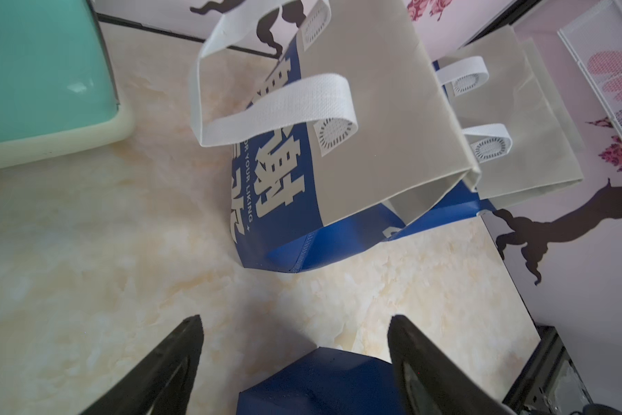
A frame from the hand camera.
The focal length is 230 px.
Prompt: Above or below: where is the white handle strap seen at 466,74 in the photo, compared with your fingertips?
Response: above

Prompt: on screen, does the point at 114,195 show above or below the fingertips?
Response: above

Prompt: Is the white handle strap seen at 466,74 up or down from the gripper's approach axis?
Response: up

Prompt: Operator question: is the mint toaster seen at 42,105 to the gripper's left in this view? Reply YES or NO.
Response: YES

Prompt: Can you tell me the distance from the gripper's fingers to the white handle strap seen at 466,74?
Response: around 33.6 cm

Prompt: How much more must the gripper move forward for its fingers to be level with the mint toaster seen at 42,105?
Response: around 14.2 cm

